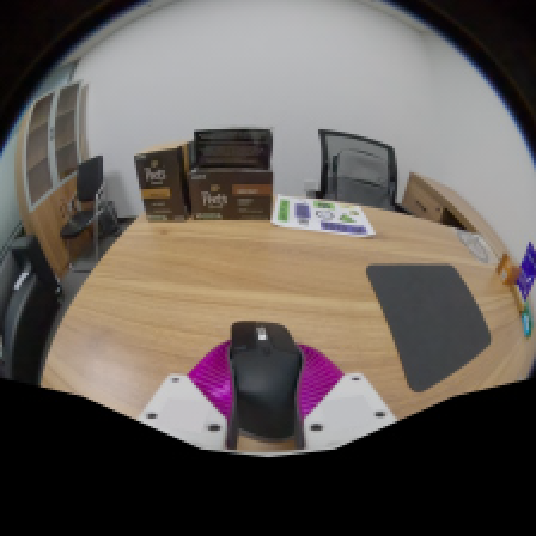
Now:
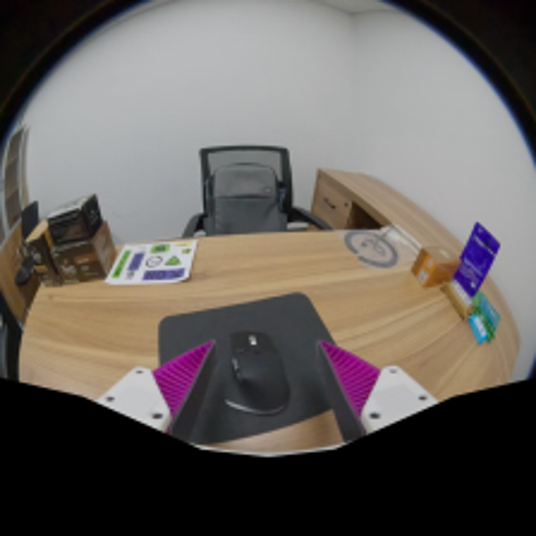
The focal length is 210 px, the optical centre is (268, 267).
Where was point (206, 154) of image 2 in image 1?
[324, 135]
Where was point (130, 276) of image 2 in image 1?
[303, 222]
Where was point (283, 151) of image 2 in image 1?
[389, 149]
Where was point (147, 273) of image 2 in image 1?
[324, 224]
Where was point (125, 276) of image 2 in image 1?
[297, 221]
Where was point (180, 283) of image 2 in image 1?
[365, 238]
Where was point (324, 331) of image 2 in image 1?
[471, 295]
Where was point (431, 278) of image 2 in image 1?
[508, 278]
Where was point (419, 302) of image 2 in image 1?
[503, 293]
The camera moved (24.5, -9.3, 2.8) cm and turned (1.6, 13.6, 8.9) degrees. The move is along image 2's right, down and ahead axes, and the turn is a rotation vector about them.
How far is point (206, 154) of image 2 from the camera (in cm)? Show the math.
Same point in image 1: (324, 135)
Lens distortion: too large to triangulate
Depth ≈ 81.0 cm
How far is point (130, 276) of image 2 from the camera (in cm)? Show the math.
Same point in image 1: (303, 222)
Lens distortion: too large to triangulate
Depth ≈ 36.1 cm
